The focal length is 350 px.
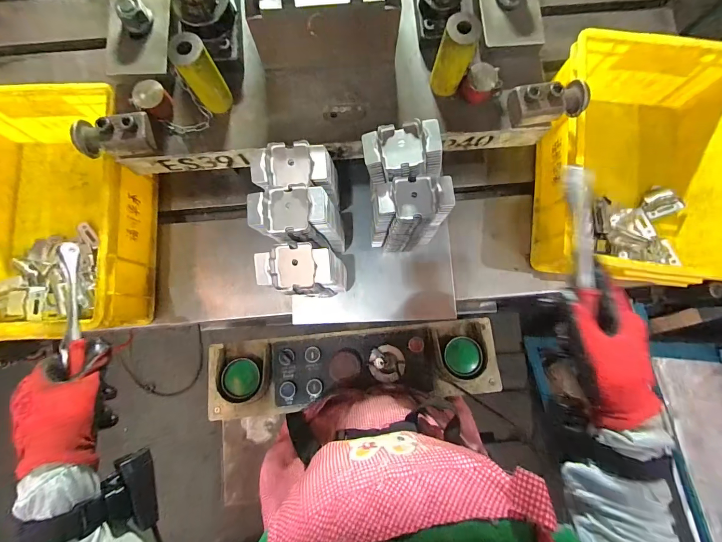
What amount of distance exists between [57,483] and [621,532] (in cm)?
51.8

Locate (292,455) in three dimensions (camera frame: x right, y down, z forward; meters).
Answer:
(-0.093, 0.252, 0.484)

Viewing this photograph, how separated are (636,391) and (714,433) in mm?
804

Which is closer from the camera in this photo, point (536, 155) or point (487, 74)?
point (487, 74)

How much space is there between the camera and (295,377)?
68.7 centimetres

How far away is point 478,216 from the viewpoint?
0.603 metres

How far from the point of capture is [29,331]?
0.466m

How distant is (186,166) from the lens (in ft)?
1.678

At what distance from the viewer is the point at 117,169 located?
0.488 m

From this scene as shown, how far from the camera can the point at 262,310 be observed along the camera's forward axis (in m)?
0.576

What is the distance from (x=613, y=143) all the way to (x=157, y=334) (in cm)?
156.3

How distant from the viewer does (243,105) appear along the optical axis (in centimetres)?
48.8

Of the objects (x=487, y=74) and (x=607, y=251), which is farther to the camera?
(x=607, y=251)

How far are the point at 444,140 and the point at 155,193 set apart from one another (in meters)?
0.474

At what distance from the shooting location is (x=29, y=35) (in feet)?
2.118

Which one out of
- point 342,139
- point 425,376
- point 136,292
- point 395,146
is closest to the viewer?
point 395,146

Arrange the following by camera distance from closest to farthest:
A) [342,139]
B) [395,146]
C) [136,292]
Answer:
[395,146] < [342,139] < [136,292]

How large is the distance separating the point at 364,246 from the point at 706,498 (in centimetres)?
99.8

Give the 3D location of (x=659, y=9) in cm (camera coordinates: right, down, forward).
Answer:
(54.2, -47.4, 64.4)

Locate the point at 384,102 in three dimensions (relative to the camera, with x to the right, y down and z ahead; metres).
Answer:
(0.032, -0.231, 0.488)

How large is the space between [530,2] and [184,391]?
1707 millimetres

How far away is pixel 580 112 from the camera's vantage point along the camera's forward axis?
18.25 inches

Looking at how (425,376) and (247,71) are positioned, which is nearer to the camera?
(247,71)
